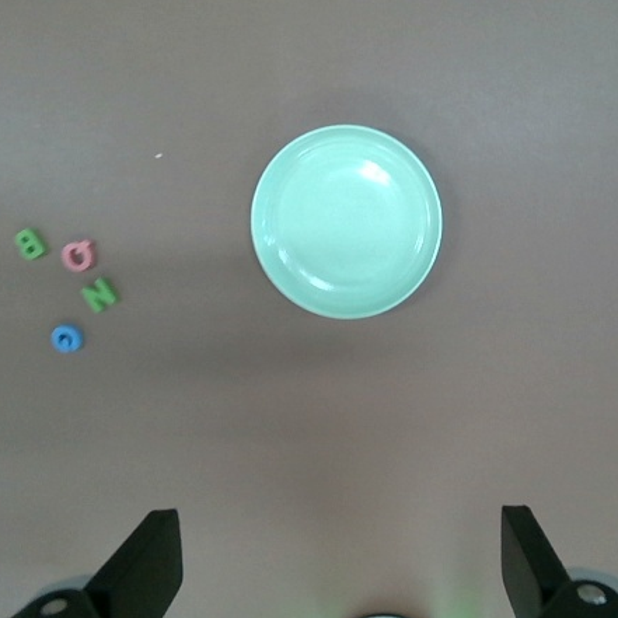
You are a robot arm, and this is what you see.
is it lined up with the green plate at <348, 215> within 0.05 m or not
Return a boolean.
False
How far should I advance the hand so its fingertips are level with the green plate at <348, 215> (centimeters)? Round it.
43 cm.
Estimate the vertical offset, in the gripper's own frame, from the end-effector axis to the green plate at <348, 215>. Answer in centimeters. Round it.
12 cm up.
